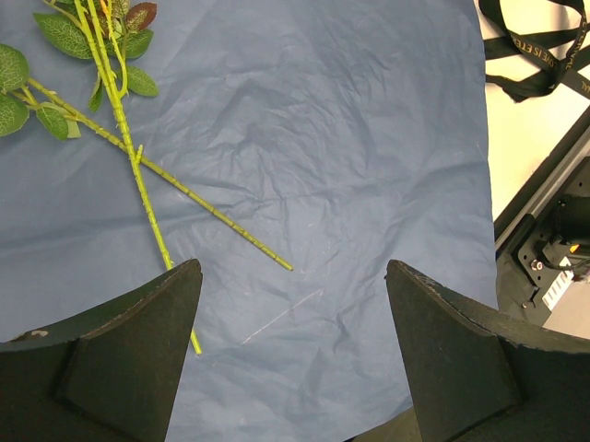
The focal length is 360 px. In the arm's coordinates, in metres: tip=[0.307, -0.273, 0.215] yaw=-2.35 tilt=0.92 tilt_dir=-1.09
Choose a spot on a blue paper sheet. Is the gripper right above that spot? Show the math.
Blue paper sheet: at (324, 120)
Going straight down, the gripper lands at: (217, 240)
Gap right in the picture ≈ 0.107 m
Gap up in the picture ≈ 0.118 m
Picture right, in the arm's axes = (cos(yaw), sin(yaw)) = (cos(-2.35), sin(-2.35)) = (-0.703, -0.711)
Picture up, in the arm's axes = (-sin(yaw), cos(yaw)) = (0.711, -0.703)
Move = gap right · picture right + gap up · picture up = 0.107 · (-0.703, -0.711) + 0.118 · (0.711, -0.703) = (0.009, -0.159) m
Target = tip + move = (0.307, -0.273) + (0.009, -0.159) = (0.316, -0.432) m
Distance to move = √(0.009² + (-0.159)²) = 0.159 m
Lined up (within 0.02 m)? 0.159 ≥ 0.02, so no
